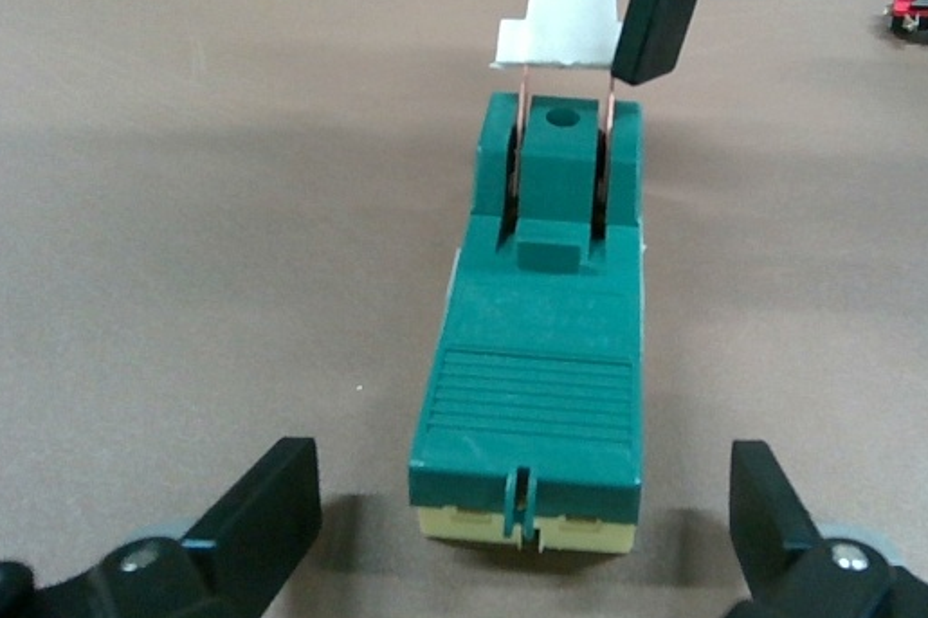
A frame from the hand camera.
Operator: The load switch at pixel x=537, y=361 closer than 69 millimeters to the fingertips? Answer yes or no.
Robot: Yes.
